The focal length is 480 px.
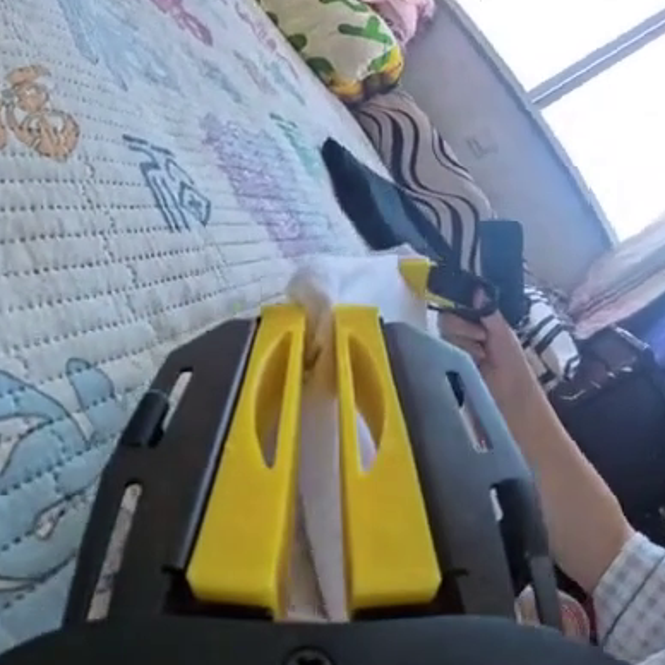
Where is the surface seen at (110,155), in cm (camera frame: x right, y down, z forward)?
(-11.5, -9.0, 22.1)

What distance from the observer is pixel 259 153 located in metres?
0.423

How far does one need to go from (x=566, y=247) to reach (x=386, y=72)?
886mm

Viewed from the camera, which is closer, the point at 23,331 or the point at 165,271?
the point at 23,331

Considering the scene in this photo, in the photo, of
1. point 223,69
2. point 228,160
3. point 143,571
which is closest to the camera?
point 143,571

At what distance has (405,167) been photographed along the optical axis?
4.607ft

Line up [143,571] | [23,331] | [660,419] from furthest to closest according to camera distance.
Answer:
[660,419], [23,331], [143,571]

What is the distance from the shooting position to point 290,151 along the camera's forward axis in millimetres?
509

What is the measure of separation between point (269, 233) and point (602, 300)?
1479mm

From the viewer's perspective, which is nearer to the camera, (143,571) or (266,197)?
(143,571)

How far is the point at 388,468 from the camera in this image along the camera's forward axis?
0.080 m

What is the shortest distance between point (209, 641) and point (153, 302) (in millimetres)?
176

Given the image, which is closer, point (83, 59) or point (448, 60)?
point (83, 59)

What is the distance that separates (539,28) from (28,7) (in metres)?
2.120

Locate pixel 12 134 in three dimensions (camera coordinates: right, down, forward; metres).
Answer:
(-0.137, -0.082, 0.167)

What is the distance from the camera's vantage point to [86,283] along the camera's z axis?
17.6 centimetres

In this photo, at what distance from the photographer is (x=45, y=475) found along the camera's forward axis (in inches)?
4.99

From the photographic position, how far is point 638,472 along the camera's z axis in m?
1.075

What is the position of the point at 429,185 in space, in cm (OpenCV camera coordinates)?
(29.7, -44.2, 140.2)

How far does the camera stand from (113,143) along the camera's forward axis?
0.229 meters

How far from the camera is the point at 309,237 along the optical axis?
417mm

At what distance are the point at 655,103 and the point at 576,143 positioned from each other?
0.400 metres

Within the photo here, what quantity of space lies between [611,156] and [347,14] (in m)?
1.201
